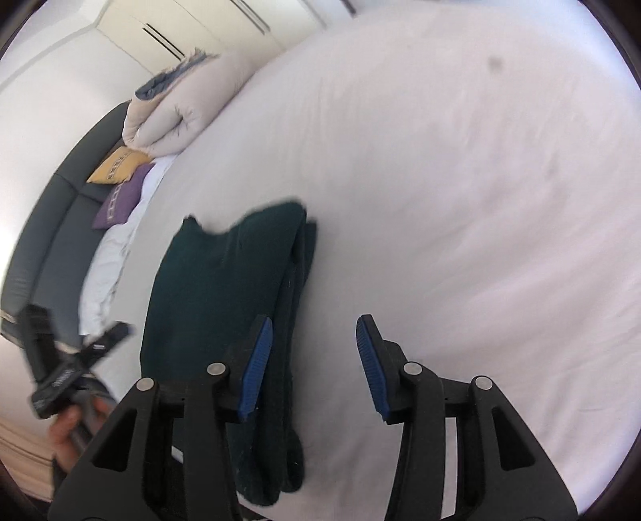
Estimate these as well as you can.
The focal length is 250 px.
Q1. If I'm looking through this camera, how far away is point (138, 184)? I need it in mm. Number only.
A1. 1011

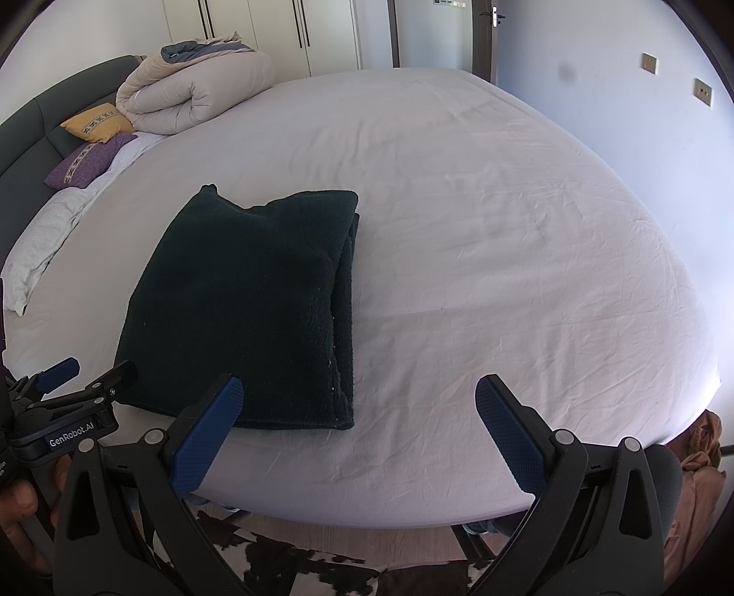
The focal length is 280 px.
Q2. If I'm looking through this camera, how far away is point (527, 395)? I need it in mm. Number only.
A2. 180

